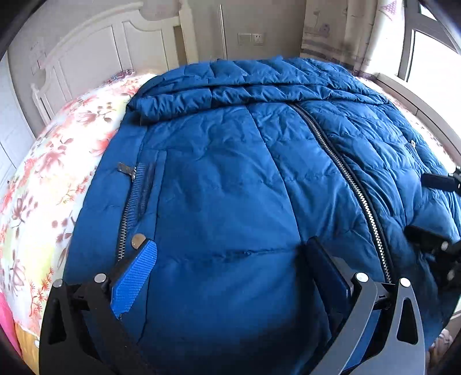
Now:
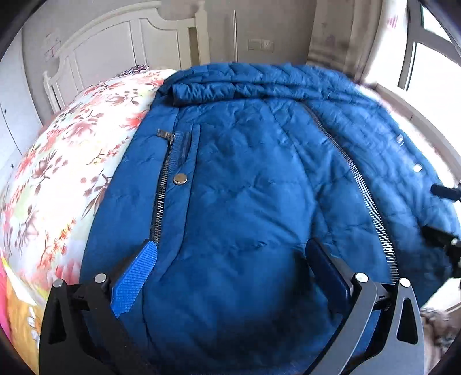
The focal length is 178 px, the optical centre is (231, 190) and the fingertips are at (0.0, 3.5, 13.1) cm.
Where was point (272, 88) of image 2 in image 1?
[258, 91]
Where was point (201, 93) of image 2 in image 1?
[170, 107]
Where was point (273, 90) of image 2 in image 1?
[260, 93]
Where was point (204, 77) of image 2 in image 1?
[176, 84]
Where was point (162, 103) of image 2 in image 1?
[128, 122]
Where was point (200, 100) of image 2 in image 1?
[169, 116]
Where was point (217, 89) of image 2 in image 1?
[189, 99]
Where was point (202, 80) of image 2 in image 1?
[173, 88]
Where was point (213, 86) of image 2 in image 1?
[185, 96]
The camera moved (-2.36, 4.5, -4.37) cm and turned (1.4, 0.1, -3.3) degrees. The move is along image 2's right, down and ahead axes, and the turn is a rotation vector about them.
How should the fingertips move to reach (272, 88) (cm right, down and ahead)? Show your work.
Match in image 1: (258, 91)
Lens distortion: too large to triangulate
Depth ~ 25.5 cm
Right of the camera ~ 6.7 cm
Down from the camera ~ -16.8 cm
Offset = (right, down, depth) - fingertips = (6.7, -16.8, 25.5) - (0.0, 3.5, 13.1) = (6.7, -20.3, 12.4) cm
Between the fingers? no
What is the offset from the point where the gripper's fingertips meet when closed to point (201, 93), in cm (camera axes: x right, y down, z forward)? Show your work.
Match in image 1: (170, 107)
Lens distortion: too large to triangulate
Depth ~ 23.9 cm
Right of the camera ~ -4.5 cm
Down from the camera ~ -14.6 cm
Offset = (right, down, depth) - fingertips = (-4.5, -14.6, 23.9) - (0.0, 3.5, 13.1) = (-4.5, -18.1, 10.8) cm
Between the fingers? no
